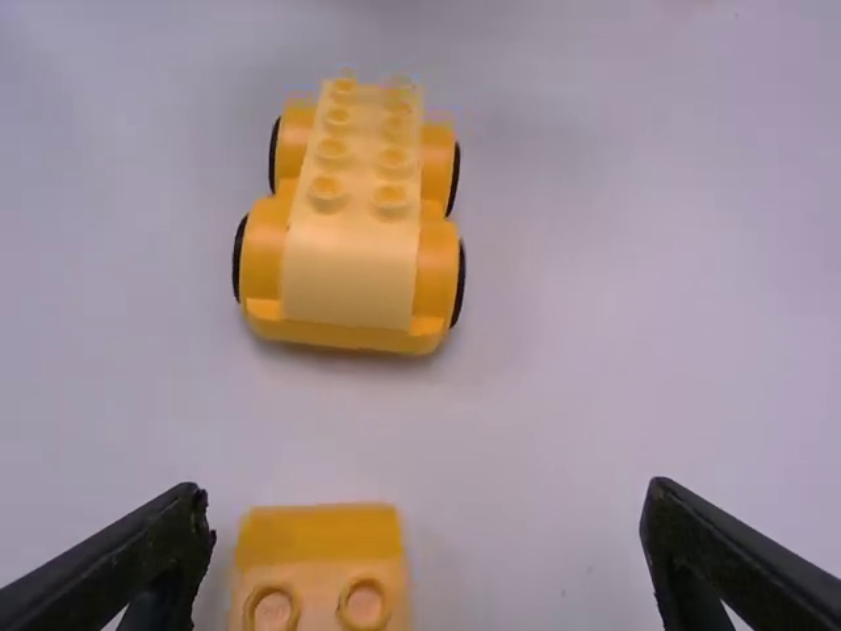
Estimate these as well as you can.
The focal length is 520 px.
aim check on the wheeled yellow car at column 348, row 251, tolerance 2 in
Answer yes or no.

Yes

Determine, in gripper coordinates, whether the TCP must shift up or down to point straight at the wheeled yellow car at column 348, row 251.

Up

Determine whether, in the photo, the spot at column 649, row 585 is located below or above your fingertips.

Below

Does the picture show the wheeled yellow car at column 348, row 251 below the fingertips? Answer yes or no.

No

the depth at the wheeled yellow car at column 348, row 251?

4.8 in

